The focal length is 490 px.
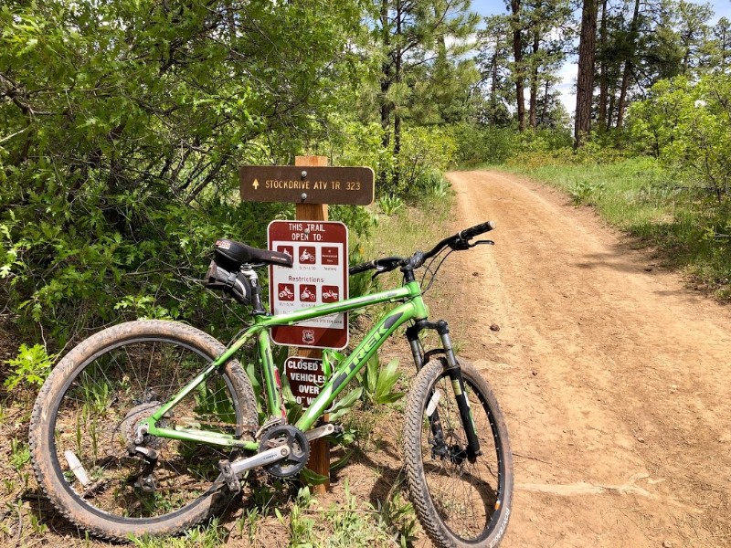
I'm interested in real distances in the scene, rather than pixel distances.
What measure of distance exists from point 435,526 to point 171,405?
1.35 meters

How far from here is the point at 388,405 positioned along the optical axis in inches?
146

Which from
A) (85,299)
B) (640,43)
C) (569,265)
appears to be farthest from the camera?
(640,43)

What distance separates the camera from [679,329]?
5.26m

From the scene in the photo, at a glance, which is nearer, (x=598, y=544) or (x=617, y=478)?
(x=598, y=544)

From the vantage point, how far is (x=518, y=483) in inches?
127

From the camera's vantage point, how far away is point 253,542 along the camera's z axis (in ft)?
7.82

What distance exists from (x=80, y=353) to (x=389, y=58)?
10623mm

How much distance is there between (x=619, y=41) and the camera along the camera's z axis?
87.1 ft

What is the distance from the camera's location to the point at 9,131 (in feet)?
9.71

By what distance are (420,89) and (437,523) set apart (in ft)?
39.8

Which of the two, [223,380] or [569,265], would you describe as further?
[569,265]

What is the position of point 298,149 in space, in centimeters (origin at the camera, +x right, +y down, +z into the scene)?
(-57, -107, 421)

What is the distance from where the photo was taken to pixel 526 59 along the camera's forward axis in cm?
2655

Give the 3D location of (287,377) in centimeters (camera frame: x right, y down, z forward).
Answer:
(-47, 62, 296)

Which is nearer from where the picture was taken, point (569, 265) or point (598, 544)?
point (598, 544)

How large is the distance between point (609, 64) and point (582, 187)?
20.3 m

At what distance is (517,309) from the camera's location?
20.3 ft

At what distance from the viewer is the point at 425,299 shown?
20.7ft

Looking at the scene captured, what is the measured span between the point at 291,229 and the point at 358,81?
7.72ft

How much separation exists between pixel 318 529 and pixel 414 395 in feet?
2.80

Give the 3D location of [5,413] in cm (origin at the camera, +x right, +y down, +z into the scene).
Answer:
(-220, 85, 302)

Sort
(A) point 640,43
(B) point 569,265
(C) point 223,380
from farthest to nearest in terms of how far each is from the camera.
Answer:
(A) point 640,43 > (B) point 569,265 > (C) point 223,380
